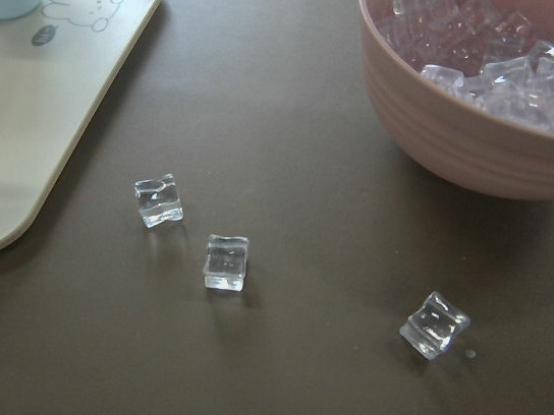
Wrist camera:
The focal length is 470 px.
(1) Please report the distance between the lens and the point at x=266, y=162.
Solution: 299 millimetres
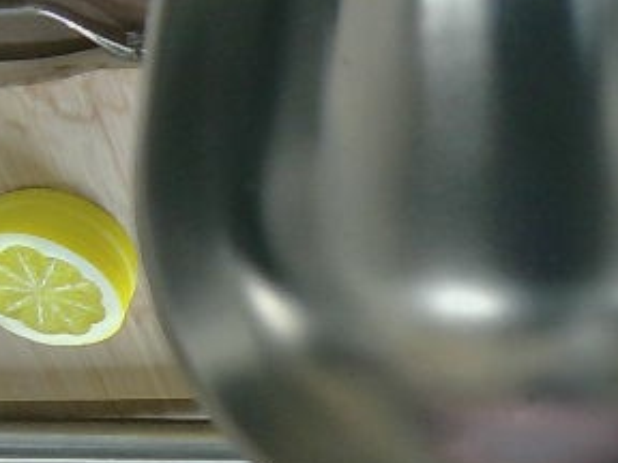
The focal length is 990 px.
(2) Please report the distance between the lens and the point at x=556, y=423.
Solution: 104 millimetres
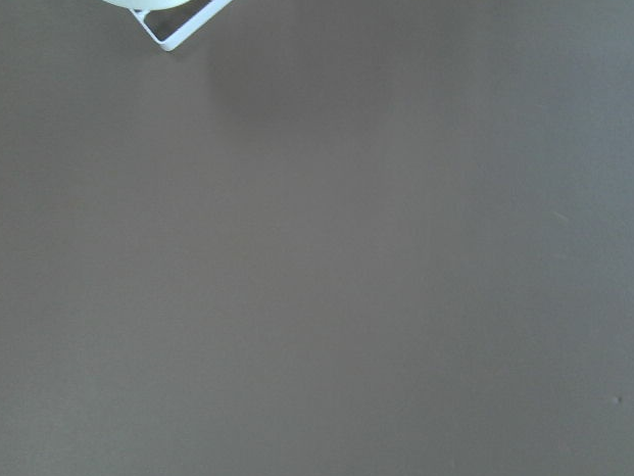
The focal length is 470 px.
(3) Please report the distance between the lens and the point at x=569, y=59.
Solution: 251 millimetres
